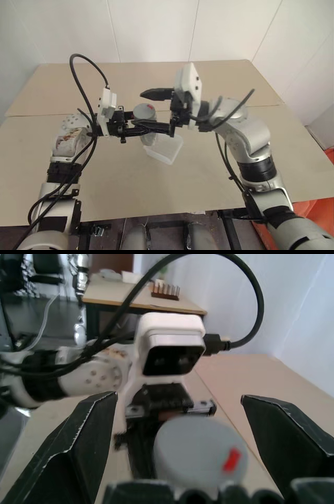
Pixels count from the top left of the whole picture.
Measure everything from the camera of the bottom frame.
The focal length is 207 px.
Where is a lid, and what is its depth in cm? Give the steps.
Pixel: (201, 454)
Opposite edges: (155, 437), (246, 469)
Span in the image = √((246 - 155)² + (469 - 437)²) = 96 px
Physical span ≈ 4.8 cm
Distance = focal length · physical span / span in the image = 207 · 4.8 / 96 = 10.3 cm
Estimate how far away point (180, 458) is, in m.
0.099
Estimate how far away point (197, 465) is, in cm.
9.7
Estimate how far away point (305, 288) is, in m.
0.691
